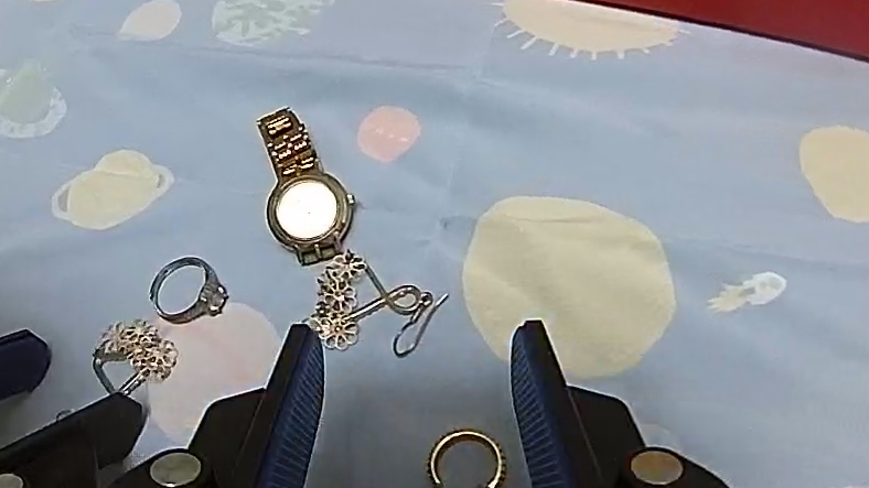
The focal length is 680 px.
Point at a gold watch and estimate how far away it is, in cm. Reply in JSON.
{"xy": [306, 206], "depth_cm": 18.2}
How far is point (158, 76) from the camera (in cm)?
23.7
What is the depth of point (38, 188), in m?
0.214
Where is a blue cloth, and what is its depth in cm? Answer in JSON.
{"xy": [851, 305], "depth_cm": 14.2}
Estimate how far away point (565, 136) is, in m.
0.189
